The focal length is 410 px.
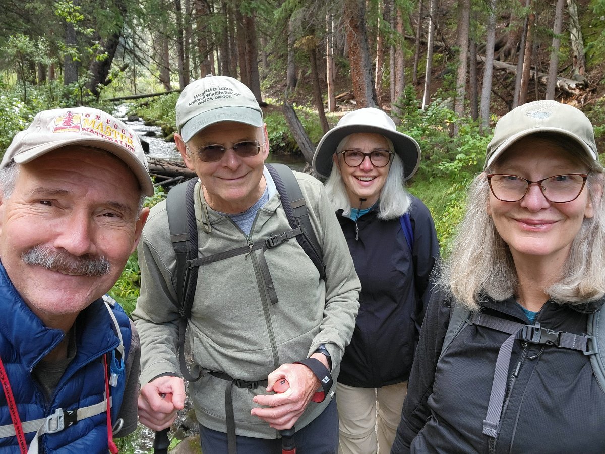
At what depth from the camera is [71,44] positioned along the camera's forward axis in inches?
450

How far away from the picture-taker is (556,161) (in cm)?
140

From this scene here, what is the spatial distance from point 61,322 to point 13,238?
32 centimetres

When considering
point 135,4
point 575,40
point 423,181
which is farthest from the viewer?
point 575,40

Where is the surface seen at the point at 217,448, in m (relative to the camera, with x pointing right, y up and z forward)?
(-0.43, -1.12, 2.08)

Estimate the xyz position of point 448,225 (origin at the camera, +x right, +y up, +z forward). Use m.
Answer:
(1.92, 0.02, 5.41)

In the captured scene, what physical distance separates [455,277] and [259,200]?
0.97m

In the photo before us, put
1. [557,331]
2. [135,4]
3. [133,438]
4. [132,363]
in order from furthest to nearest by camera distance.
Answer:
[135,4], [133,438], [132,363], [557,331]

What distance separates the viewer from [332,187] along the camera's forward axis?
2734mm

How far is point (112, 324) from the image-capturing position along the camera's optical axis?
151cm

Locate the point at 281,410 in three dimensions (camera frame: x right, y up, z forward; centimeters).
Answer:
(-9, -76, 171)

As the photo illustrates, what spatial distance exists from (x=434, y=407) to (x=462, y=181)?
593 cm

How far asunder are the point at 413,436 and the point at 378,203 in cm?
136

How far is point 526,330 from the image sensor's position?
1391mm

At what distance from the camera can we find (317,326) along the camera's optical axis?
2076 mm

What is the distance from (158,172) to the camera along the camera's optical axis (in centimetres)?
1102

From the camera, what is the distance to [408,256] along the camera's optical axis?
255 cm

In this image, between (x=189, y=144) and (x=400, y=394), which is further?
(x=400, y=394)

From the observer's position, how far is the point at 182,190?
2.05 m

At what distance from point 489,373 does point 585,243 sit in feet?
1.88

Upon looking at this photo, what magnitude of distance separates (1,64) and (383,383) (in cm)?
1563

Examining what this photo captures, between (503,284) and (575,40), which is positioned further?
(575,40)

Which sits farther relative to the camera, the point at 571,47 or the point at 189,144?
the point at 571,47
